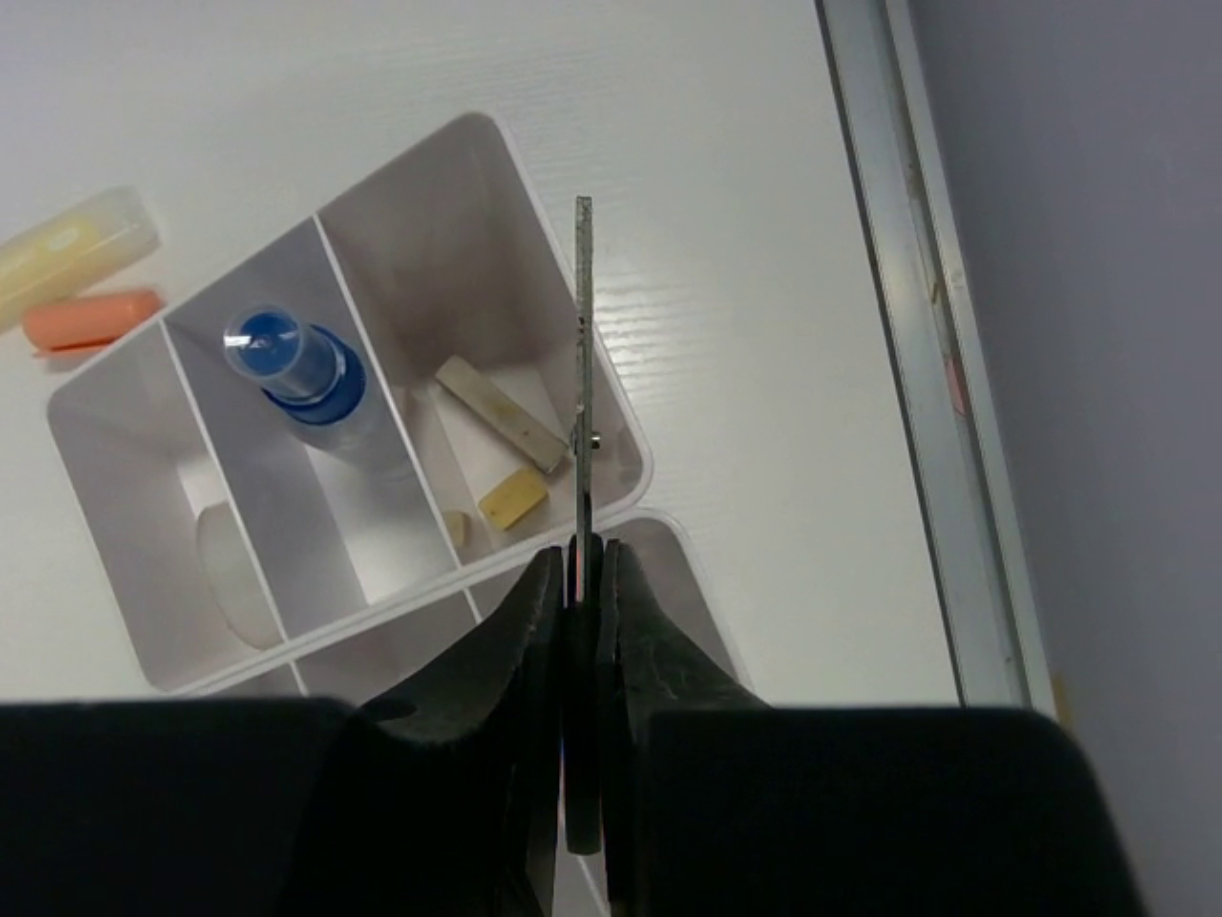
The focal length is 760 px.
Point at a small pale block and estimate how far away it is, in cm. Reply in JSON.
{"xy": [524, 488], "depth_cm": 27.1}
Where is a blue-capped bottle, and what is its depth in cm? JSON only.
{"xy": [302, 367], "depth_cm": 16.4}
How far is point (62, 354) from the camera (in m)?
0.275
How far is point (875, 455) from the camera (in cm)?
30.6
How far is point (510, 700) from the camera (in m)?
0.076
